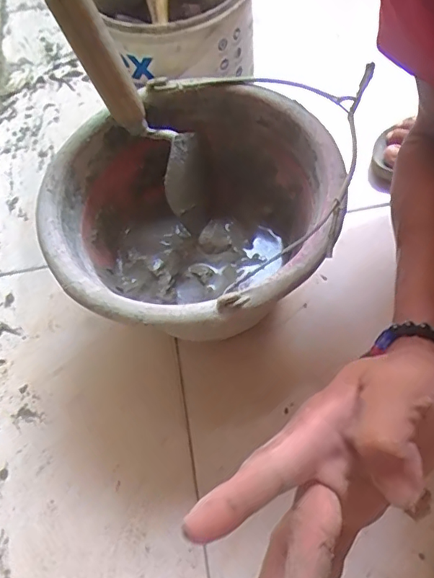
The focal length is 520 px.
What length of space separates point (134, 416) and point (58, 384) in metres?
0.084

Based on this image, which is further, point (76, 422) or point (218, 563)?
point (76, 422)

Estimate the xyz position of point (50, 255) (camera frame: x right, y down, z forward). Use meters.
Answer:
(-0.131, -0.026, 0.407)

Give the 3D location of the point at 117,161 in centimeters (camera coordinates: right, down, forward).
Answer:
(-9.6, -12.3, 49.7)

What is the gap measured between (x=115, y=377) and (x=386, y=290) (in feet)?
0.970

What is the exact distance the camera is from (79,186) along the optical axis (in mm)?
466

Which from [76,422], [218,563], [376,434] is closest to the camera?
[376,434]

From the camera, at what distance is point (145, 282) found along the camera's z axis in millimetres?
513

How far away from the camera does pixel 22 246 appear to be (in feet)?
1.971

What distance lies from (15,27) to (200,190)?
0.481 metres

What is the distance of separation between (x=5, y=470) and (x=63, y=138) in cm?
41.5

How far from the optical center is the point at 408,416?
22.7 centimetres

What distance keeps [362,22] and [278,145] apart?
0.274m

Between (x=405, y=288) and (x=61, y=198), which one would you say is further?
(x=61, y=198)

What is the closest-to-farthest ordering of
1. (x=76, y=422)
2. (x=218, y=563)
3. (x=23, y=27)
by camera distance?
(x=218, y=563)
(x=76, y=422)
(x=23, y=27)

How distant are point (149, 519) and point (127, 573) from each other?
0.141ft

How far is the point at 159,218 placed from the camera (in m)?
0.557

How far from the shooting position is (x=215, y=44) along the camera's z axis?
496 mm

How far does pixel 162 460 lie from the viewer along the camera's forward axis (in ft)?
1.565

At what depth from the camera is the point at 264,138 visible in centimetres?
48.5

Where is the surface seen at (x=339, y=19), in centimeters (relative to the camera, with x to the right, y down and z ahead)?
(14.7, -32.6, 62.1)

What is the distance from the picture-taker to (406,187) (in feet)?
1.229

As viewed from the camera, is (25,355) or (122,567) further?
(25,355)
